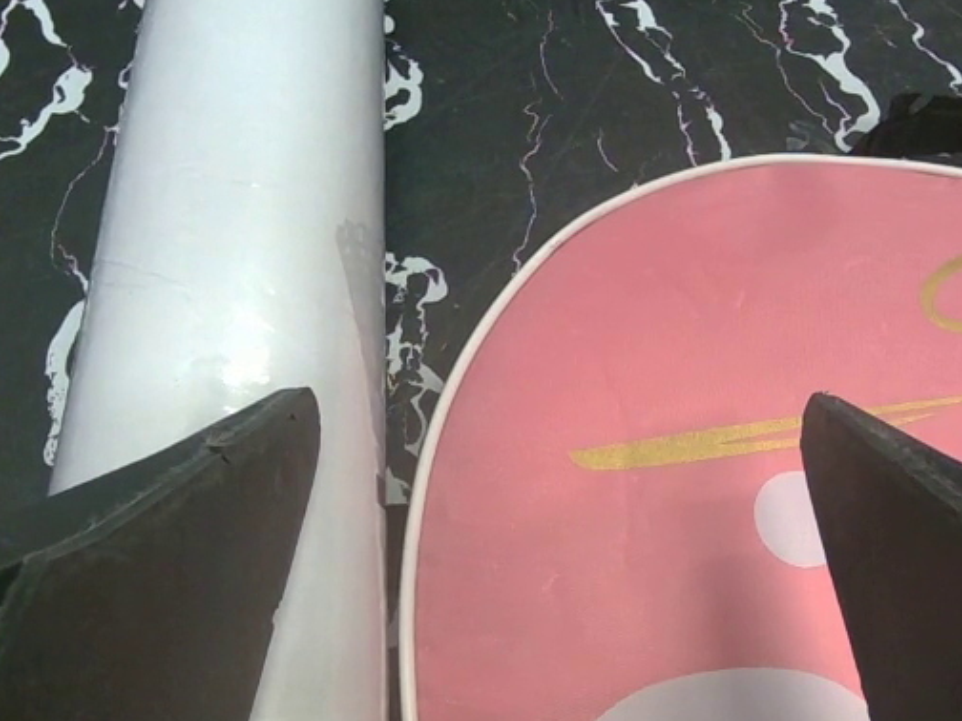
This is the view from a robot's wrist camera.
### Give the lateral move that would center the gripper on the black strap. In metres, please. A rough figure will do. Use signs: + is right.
0.12

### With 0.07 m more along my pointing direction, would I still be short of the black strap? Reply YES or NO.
YES

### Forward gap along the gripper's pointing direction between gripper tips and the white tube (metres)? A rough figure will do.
0.03

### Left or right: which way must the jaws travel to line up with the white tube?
left

